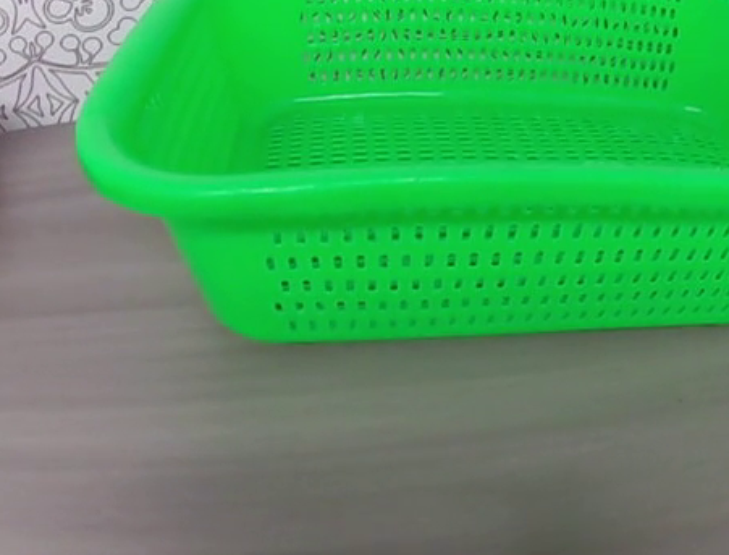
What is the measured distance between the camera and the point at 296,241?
0.692 ft

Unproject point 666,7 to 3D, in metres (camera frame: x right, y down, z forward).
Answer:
(0.186, -0.168, 0.367)

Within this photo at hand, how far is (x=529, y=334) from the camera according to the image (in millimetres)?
266

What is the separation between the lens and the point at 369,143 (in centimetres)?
36.8

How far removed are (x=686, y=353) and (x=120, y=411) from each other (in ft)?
0.736

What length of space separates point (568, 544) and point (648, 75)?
314mm

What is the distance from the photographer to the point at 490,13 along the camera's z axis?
375mm

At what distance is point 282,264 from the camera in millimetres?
220

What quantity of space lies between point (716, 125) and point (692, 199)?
0.854 feet

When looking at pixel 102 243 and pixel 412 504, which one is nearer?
pixel 412 504

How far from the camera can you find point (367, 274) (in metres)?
0.225

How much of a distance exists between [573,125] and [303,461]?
263 millimetres

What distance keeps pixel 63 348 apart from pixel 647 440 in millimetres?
233

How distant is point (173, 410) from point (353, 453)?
0.069 meters

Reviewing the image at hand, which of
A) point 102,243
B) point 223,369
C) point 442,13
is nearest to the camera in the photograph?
point 223,369

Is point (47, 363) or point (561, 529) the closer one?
point (561, 529)

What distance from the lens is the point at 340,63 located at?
1.274 feet

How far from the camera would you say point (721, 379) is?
244mm

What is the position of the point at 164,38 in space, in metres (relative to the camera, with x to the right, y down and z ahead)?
(-0.088, -0.104, 0.274)

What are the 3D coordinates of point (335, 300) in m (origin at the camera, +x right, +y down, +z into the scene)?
(-0.010, 0.008, 0.237)

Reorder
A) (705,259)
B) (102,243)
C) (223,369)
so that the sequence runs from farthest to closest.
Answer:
(102,243) > (223,369) > (705,259)

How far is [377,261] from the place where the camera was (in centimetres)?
22.0

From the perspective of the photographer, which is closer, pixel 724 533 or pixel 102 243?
pixel 724 533
